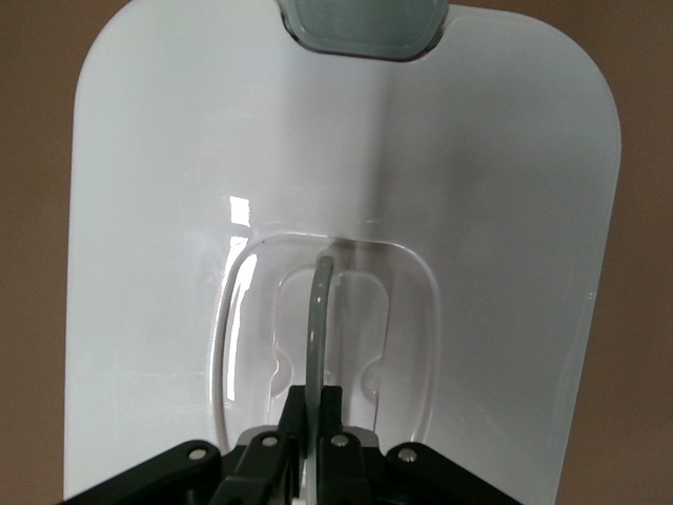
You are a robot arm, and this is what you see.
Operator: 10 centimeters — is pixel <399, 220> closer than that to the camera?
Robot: no
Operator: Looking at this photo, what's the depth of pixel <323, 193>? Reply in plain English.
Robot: Close to 18.8 centimeters.
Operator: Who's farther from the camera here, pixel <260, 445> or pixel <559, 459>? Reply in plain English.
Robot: Pixel <559, 459> is the farther one.
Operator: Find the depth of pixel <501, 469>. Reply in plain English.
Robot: That's 21.3 centimeters.
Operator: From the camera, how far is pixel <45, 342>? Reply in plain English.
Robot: Roughly 20.1 centimeters from the viewpoint.
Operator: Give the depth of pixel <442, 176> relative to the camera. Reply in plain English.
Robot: Maybe 18.6 centimeters.
